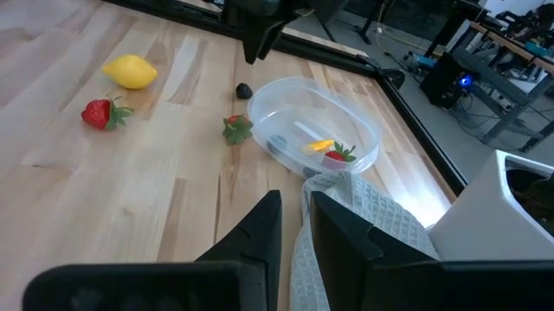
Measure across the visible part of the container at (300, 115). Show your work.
True span ≈ 16.6 cm
Edges: (251, 98), (373, 161)
Span in pixels = √((373 - 251)² + (161 - 98)²) = 137 px
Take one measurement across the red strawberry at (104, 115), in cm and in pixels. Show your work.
True span ≈ 3.3 cm
Edges: (98, 129), (112, 100)
Span in pixels = √((112 - 98)² + (129 - 100)²) = 32 px
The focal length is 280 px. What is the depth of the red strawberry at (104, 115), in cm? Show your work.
Depth = focal length · true span / span in pixels = 280 · 3.3 / 32 = 28.9 cm
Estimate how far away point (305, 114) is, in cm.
44.2
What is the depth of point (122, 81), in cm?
34.4
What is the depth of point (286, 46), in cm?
61.9
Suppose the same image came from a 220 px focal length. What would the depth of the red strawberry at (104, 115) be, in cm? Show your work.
Depth = focal length · true span / span in pixels = 220 · 3.3 / 32 = 22.7 cm
